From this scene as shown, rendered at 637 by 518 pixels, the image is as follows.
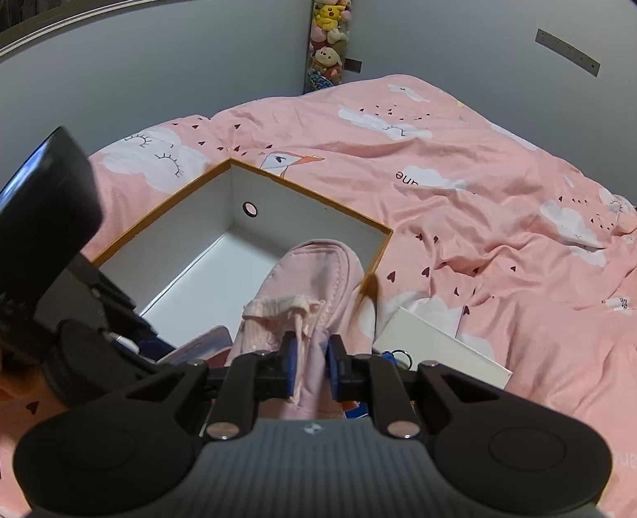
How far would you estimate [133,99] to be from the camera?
1.032 metres

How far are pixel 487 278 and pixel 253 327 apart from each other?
39.2 cm

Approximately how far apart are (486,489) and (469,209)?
50.1 centimetres

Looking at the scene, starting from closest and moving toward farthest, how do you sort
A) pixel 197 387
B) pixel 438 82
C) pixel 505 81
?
pixel 197 387 < pixel 505 81 < pixel 438 82

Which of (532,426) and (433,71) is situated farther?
(433,71)

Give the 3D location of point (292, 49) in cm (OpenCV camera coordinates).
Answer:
(-16.4, -135.5, 163.2)

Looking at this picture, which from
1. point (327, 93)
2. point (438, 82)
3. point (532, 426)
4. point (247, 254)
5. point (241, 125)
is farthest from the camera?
point (438, 82)

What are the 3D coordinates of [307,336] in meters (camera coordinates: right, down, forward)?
(-0.005, 0.033, 0.127)

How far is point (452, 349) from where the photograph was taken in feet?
0.957

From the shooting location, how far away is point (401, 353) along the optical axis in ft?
1.003

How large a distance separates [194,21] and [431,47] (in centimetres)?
127.8

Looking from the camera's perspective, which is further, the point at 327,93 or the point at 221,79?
the point at 221,79

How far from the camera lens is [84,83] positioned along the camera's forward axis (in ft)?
2.598

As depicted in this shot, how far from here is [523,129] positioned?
1289mm

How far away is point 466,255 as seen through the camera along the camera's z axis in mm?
409

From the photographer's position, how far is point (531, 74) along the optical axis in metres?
1.082

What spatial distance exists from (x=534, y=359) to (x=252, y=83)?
1833 mm

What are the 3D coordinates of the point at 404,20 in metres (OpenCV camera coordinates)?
(0.511, -1.411, 1.344)

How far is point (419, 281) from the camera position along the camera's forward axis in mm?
360

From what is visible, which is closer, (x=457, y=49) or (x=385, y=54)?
(x=457, y=49)

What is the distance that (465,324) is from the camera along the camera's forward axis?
327 millimetres

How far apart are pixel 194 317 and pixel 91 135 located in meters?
1.190

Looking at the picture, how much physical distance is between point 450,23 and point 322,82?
3.141 ft
